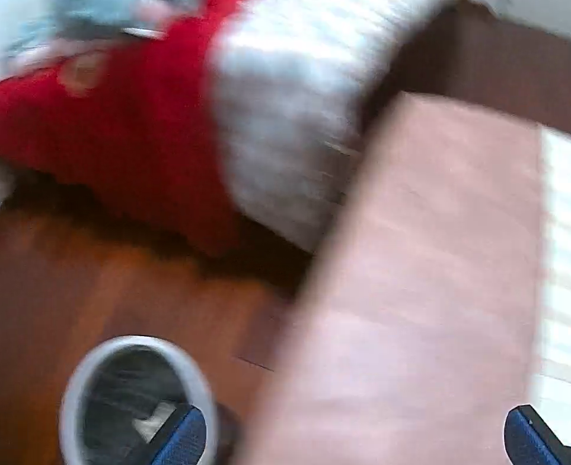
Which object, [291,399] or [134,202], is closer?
[291,399]

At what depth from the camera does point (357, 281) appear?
0.27 meters

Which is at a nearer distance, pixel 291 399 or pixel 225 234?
pixel 291 399

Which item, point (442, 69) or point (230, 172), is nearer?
point (230, 172)

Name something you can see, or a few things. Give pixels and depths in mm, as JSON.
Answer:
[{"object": "white-rimmed bin", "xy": [136, 408], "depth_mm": 527}, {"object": "wooden floor", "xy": [72, 289], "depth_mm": 902}, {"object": "red blanket", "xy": [101, 135], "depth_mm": 657}]

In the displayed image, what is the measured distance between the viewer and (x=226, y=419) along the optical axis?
507 millimetres

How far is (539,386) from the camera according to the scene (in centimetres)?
18.7

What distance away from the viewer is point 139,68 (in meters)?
0.53

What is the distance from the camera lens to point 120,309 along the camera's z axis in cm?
82.5

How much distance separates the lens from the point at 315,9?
0.55 metres

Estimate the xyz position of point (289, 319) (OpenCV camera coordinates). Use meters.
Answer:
(0.006, 0.174, 0.721)

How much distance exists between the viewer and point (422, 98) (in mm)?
408

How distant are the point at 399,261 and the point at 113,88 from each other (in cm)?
58.9

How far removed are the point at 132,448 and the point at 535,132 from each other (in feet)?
2.44

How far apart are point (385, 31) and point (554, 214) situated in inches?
14.48

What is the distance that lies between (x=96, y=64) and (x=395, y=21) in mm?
546

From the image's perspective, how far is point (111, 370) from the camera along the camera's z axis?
47.0 cm

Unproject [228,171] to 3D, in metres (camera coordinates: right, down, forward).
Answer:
(-0.098, -0.104, 0.608)
